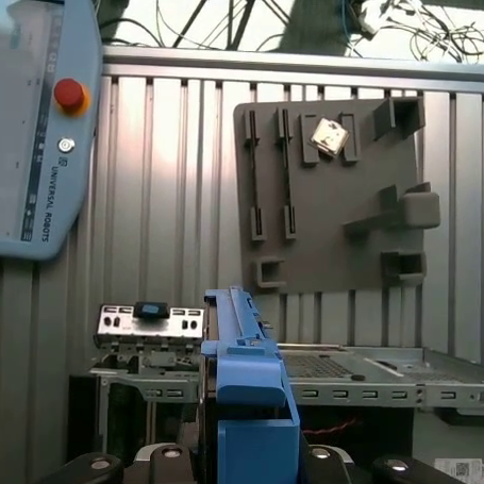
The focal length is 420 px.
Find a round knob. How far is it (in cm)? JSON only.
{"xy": [68, 93], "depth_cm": 42.4}
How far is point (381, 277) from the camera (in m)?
0.48
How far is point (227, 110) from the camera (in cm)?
48.4
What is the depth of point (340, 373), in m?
0.33
